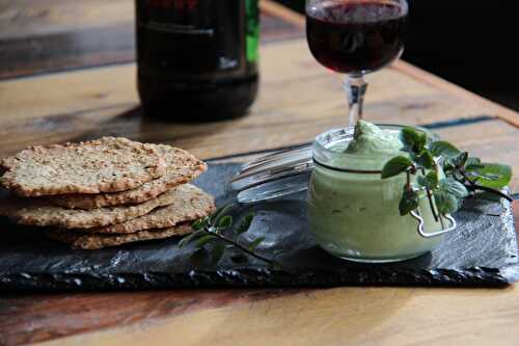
the glass jar at pixel 365,206 ↔ the herb stem at pixel 239,246 distance	88 millimeters
the jar glass rim at pixel 352,159 ↔ the round flatbread cracker at pixel 146,190 distance	137 millimeters
depth of the herb stem at pixel 239,246	901 millimeters
the jar glass rim depth value	870 millimeters
depth at the glass jar	868 millimeters
camera range to the round flatbread cracker at pixel 146,190	917 millimeters
the surface at 352,249 depth from viewpoint	881 millimeters
